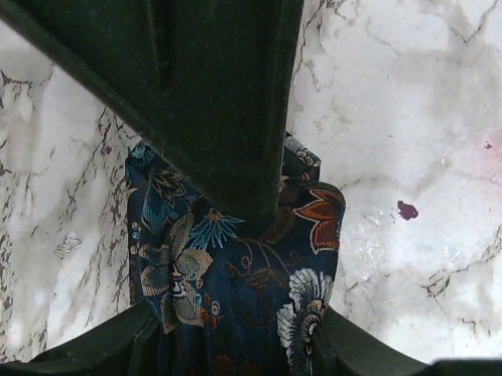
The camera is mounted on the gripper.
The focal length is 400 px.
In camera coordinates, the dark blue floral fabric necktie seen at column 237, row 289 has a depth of 9.6 cm.
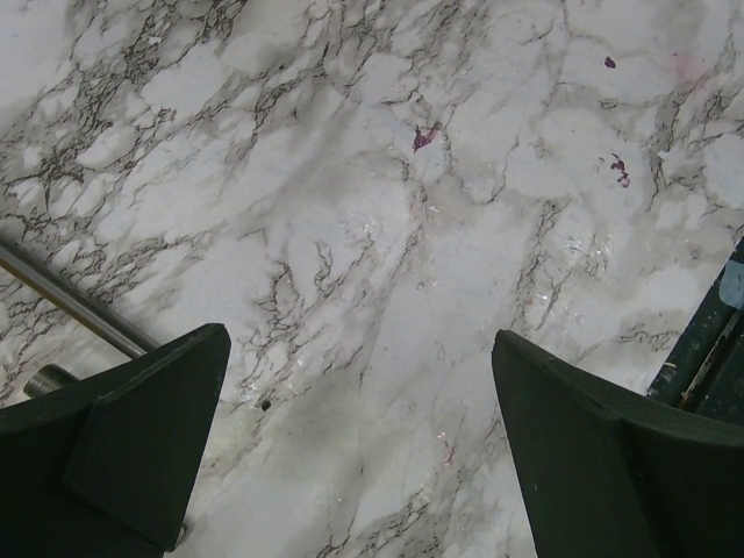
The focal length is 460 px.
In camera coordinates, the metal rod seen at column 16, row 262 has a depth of 25.4 cm.
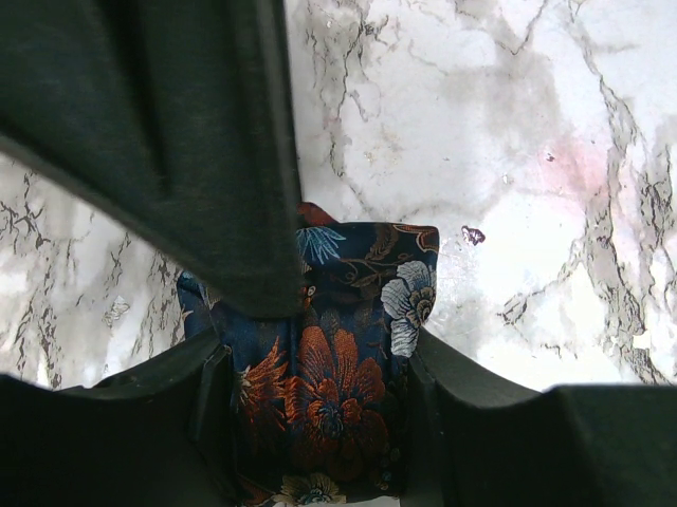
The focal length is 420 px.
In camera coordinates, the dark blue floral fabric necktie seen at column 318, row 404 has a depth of 9.7 cm.
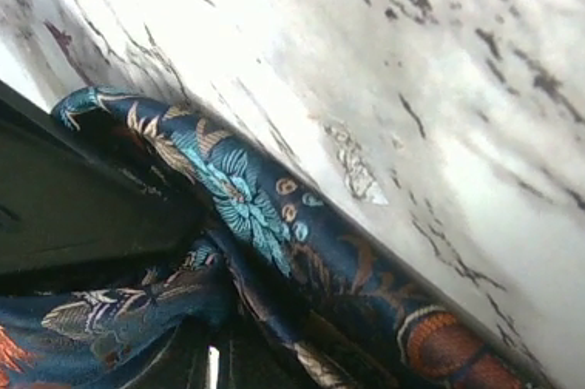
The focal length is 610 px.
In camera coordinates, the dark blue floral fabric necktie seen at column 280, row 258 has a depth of 9.9 cm.
